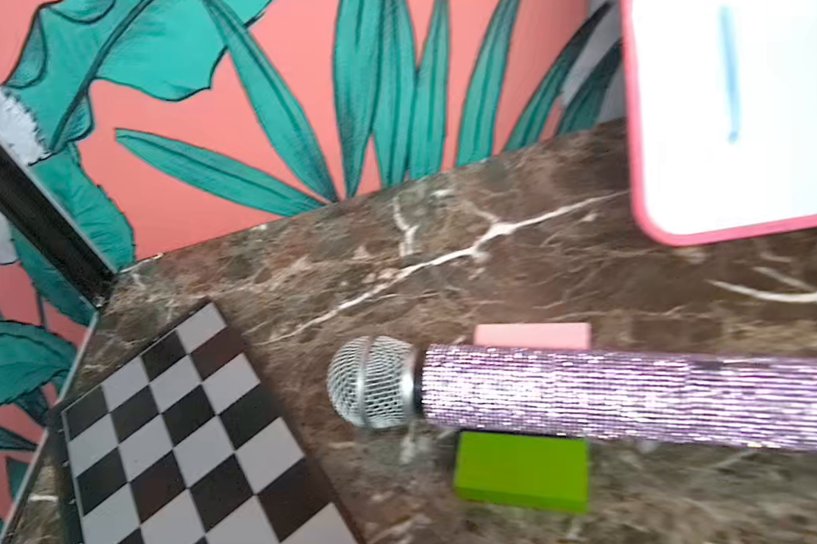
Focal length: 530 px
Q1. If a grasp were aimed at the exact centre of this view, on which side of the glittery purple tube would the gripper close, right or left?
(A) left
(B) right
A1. (A) left

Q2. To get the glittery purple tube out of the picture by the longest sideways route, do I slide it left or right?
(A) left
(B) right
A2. (A) left

